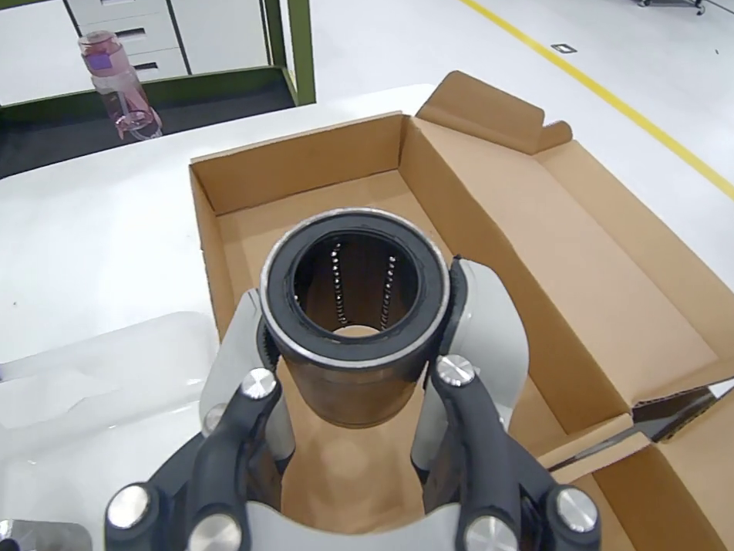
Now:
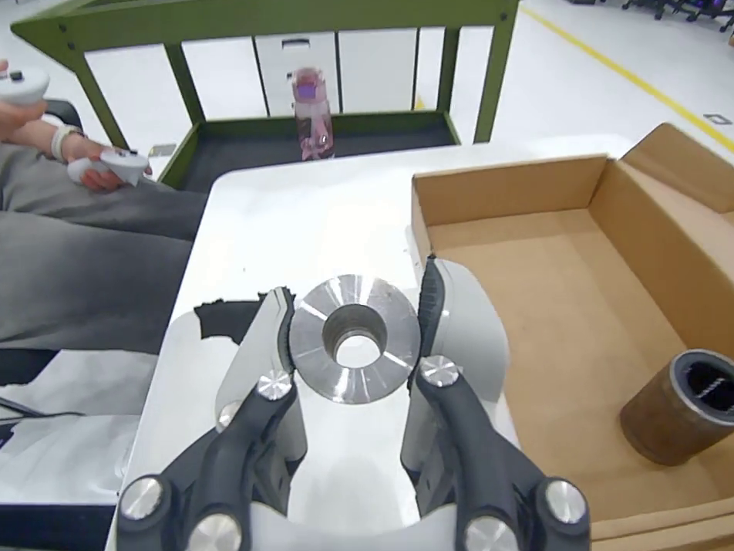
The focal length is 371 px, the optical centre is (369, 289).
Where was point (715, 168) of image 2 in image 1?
[517, 111]
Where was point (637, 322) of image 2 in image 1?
hidden
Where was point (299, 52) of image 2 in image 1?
[123, 7]
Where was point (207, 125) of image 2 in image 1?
[4, 112]
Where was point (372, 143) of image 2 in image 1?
[204, 111]
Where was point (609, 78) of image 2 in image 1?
[465, 14]
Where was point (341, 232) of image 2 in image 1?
[133, 234]
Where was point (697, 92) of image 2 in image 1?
[546, 23]
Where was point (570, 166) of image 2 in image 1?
[365, 128]
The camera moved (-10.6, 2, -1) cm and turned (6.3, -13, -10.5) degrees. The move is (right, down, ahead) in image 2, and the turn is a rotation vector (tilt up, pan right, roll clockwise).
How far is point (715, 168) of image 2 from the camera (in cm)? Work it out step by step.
In image 1: (517, 111)
Lens distortion: too large to triangulate
Estimated depth ≈ 39.1 cm
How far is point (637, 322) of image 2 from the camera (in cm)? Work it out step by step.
In image 1: hidden, so can't triangulate
Estimated depth ≈ 31.5 cm
